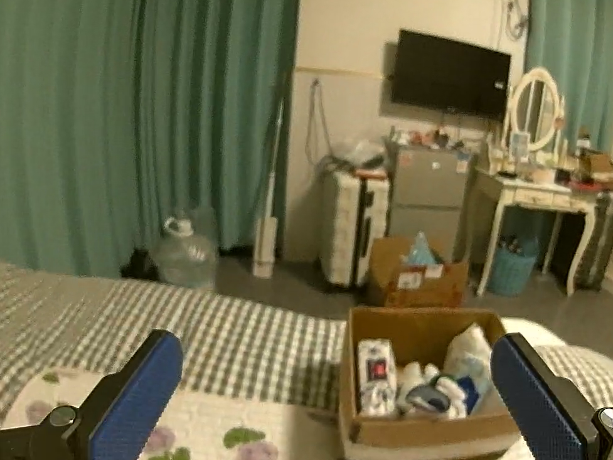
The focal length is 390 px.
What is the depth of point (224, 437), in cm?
39.8
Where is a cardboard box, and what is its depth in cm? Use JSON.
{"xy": [394, 282], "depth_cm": 167.8}
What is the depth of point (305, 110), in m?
2.12
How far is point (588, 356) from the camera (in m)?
0.56
